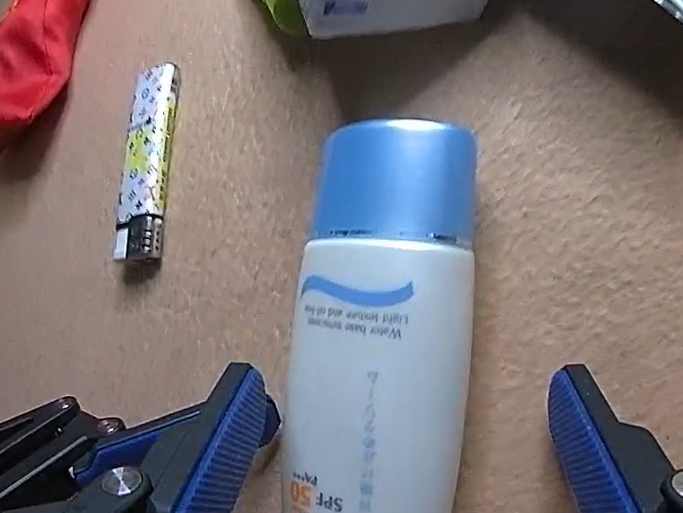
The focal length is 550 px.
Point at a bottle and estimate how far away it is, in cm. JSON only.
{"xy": [379, 375], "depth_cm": 11.5}
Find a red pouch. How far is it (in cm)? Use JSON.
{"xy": [27, 56], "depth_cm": 23.4}
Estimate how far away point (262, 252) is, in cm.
17.2
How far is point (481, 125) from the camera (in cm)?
14.9
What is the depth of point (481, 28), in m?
0.156
